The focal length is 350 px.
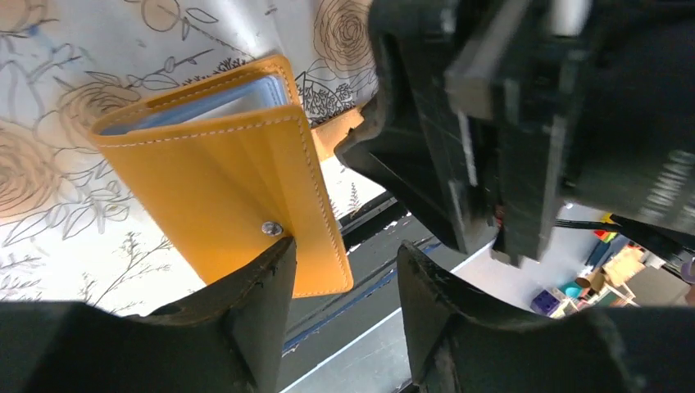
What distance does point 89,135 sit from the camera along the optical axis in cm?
11.8

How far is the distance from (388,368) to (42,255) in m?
0.376

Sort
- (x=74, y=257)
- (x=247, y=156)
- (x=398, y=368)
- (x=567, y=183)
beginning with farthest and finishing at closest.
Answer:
(x=398, y=368) → (x=74, y=257) → (x=247, y=156) → (x=567, y=183)

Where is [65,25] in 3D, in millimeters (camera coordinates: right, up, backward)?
(-87, 54, -107)

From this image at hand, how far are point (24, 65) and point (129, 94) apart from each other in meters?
0.028

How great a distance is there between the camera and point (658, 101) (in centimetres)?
6.5

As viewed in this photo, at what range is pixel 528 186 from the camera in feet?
0.255

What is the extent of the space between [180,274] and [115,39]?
0.115 m

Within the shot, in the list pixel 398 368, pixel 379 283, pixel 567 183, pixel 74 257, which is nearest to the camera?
pixel 567 183

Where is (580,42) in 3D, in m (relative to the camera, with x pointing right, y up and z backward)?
(0.037, 0.025, -0.055)

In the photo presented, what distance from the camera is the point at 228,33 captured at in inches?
5.23

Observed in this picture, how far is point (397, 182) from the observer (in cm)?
14.8

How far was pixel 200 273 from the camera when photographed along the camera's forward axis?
0.166m

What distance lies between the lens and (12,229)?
0.130 metres

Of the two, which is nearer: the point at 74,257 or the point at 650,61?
the point at 650,61

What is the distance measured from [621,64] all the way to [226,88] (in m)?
0.122

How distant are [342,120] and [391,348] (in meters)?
0.299

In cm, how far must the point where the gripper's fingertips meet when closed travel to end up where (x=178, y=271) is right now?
9.4

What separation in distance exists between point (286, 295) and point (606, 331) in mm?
107

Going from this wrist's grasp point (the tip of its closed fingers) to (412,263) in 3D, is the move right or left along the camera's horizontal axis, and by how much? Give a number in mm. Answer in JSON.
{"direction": "right", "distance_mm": 22}

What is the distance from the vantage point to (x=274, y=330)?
0.106 metres

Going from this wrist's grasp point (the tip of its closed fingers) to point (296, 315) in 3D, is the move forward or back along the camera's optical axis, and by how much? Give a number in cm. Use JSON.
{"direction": "forward", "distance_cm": 10.9}

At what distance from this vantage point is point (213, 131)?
0.112 meters

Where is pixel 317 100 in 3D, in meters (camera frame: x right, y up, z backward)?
(-0.015, 0.048, -0.170)

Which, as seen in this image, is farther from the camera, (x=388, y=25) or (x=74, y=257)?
(x=74, y=257)

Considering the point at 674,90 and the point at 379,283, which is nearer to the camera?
the point at 674,90

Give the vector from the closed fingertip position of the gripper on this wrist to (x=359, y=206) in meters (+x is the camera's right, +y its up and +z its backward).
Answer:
(0.009, 0.014, -0.084)
